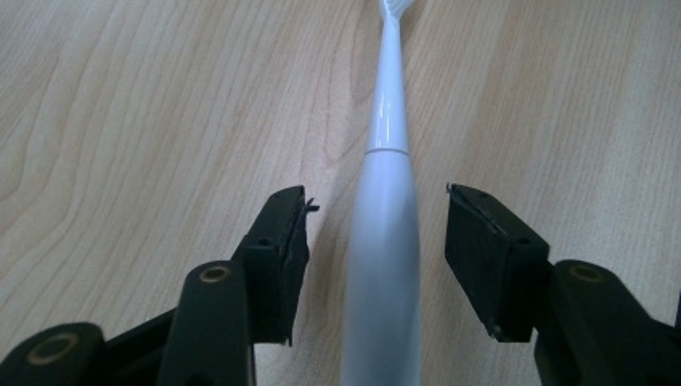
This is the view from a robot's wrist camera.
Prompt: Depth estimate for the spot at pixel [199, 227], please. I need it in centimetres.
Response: 13.4 cm.

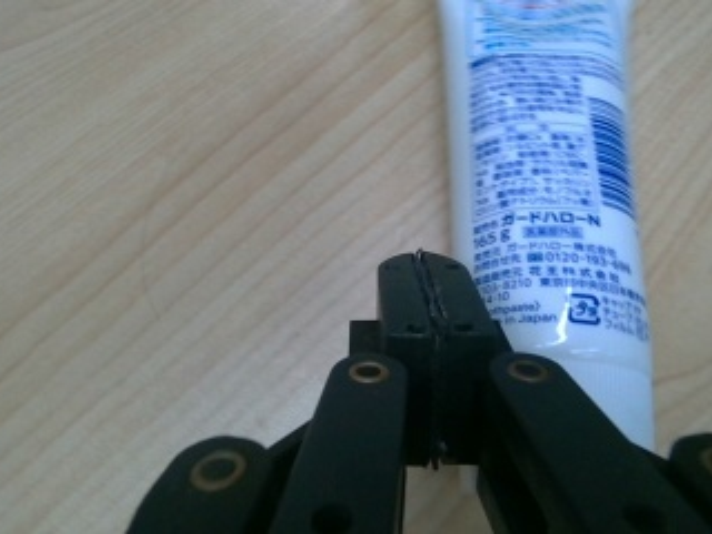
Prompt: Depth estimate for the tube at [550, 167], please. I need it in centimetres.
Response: 10.5 cm.

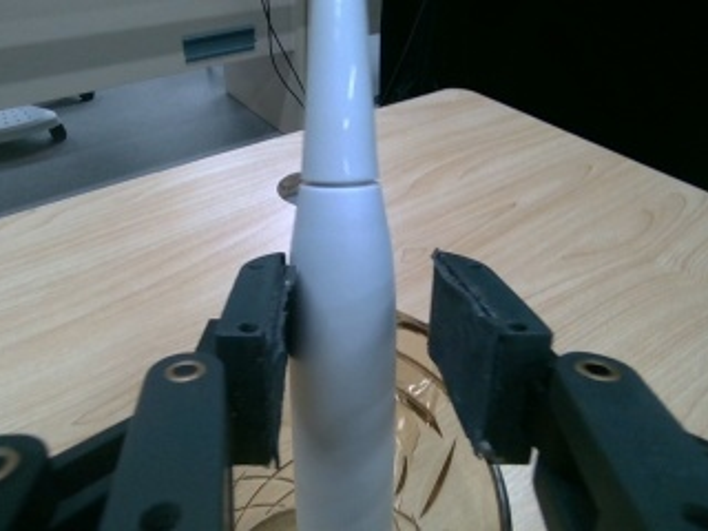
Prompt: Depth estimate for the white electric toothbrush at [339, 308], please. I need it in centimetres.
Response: 9.0 cm.

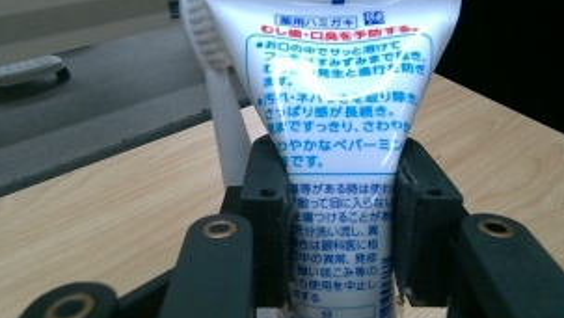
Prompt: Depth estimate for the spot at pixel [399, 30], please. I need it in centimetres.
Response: 9.1 cm.

